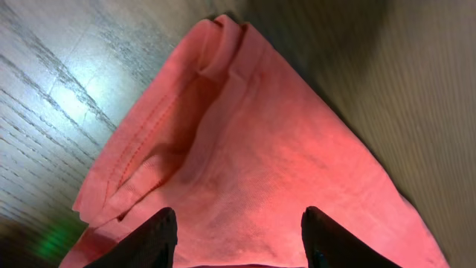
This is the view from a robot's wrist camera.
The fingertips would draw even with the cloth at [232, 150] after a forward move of 3 inches.
